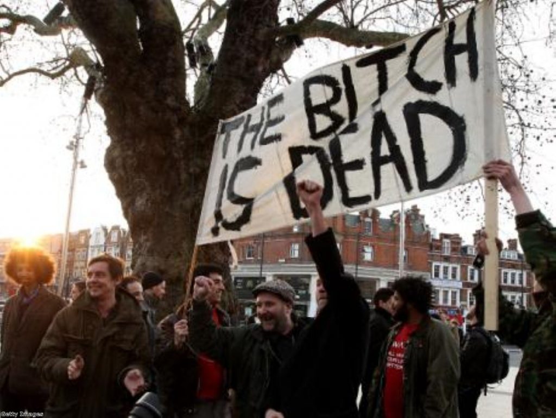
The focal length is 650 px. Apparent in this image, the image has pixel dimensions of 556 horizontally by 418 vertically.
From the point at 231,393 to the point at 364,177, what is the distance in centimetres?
186

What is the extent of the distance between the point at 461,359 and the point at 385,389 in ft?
6.13

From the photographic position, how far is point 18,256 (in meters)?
5.35

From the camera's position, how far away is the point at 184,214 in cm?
762

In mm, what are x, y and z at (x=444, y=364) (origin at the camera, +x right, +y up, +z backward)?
(1134, -1055, -4395)

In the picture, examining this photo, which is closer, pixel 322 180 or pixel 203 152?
pixel 322 180

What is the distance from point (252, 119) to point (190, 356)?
1.72 meters

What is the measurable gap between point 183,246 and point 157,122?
1502 mm

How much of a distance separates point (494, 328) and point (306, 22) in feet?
19.1

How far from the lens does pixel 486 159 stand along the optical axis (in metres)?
3.42

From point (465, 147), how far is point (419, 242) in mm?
67640

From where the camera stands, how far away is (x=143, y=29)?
8.04 meters

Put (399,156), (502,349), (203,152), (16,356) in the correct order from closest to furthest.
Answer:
(399,156), (16,356), (502,349), (203,152)

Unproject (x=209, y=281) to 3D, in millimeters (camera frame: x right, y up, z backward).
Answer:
(-390, -413, -3699)

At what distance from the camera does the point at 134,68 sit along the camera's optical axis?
7.68m

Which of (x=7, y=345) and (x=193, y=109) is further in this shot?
(x=193, y=109)

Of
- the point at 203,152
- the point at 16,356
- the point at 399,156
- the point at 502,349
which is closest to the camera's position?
the point at 399,156

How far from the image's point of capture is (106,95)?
7.90 metres

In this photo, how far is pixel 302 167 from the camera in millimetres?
4195

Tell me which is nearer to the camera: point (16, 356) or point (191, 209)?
point (16, 356)

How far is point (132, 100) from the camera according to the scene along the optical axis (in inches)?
302

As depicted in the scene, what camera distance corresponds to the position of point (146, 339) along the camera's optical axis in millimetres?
4180

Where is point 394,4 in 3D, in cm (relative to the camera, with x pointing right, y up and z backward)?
(169, 298, -939)
